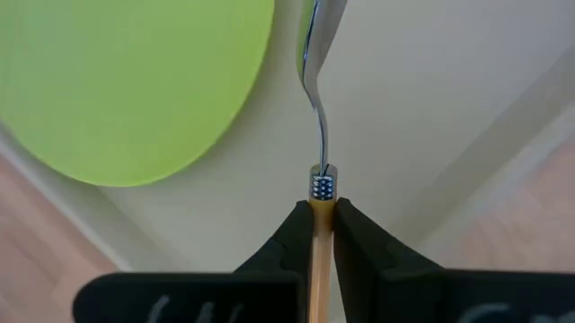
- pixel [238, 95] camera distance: 16.3 centimeters.
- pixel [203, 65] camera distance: 17.1 centimeters.
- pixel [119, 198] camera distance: 21.4 centimeters.
